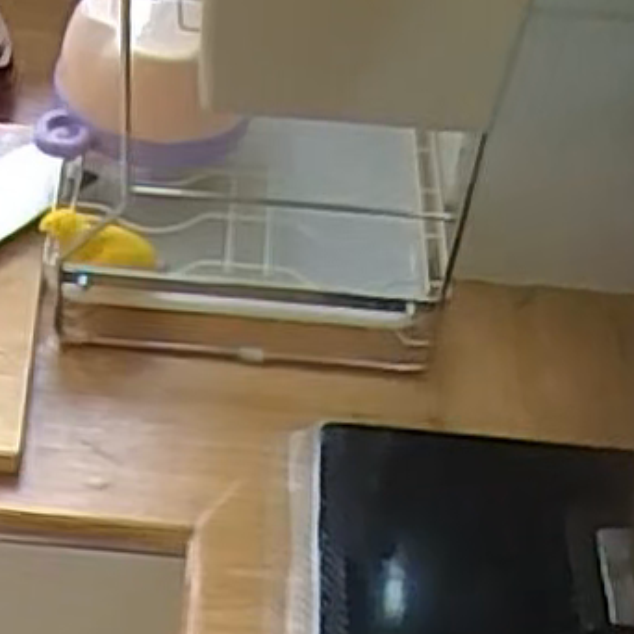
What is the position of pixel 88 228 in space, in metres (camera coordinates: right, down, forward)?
(-0.135, -0.052, 0.748)

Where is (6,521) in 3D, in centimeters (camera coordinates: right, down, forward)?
(-17.0, 11.2, 69.4)

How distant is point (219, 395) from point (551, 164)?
0.904 ft

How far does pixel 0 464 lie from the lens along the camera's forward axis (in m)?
0.706

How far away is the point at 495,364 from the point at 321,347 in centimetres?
10.8

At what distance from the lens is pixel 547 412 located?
2.537ft

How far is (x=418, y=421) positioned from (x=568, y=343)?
0.117m

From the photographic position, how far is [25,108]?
35.66 inches

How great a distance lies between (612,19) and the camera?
0.732m

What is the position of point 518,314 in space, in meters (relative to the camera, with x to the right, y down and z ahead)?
(0.128, -0.002, 0.837)

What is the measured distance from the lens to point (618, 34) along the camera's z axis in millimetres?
744

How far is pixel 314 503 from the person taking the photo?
71.4 cm

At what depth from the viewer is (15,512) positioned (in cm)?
69.6

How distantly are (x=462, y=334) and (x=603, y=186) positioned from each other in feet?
0.509

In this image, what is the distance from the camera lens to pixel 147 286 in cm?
75.9

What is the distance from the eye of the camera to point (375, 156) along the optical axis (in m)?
0.783
